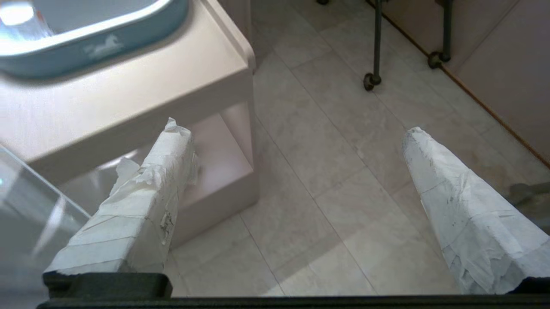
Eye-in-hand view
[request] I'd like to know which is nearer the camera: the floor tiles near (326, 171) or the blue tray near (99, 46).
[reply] The blue tray, I think.
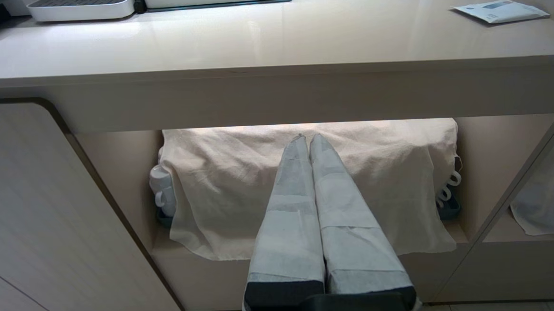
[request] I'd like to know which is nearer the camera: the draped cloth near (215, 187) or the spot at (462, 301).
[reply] The draped cloth near (215, 187), I think.
